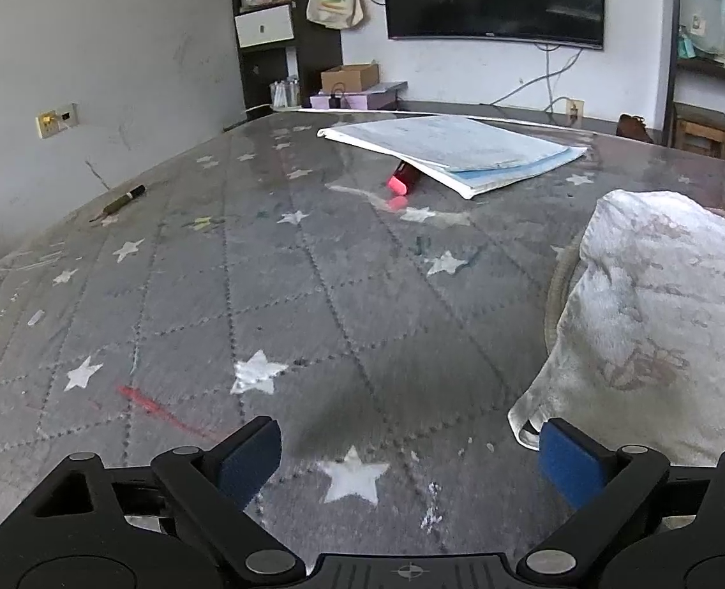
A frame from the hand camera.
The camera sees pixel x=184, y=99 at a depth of 1963 millimeters.
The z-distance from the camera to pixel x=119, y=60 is 1590 millimeters.
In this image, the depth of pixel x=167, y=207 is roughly 394 millimeters.
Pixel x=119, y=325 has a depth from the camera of 247 millimeters.
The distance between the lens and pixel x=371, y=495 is 147 millimeters.
